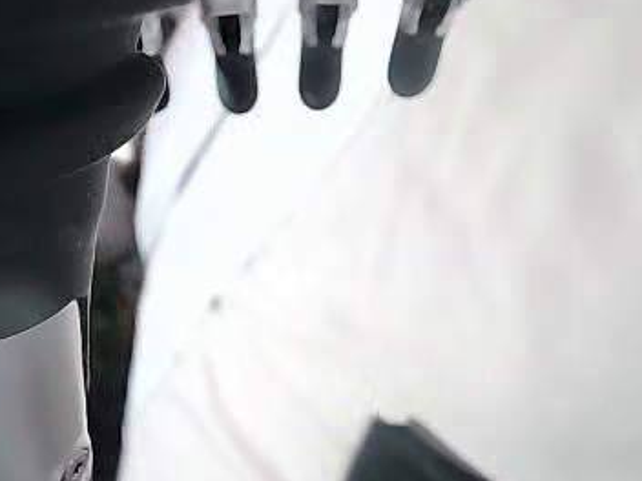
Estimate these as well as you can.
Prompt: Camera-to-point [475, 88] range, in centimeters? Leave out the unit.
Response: 50.9

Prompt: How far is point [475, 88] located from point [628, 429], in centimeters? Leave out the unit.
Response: 28.0

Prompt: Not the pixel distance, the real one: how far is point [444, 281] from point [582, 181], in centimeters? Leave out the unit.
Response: 12.1

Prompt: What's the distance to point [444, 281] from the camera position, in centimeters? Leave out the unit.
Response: 47.8

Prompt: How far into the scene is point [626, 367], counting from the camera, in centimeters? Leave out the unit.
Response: 38.3

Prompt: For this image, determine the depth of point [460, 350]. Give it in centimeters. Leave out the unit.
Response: 45.4

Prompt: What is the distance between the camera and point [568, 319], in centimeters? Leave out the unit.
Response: 40.4

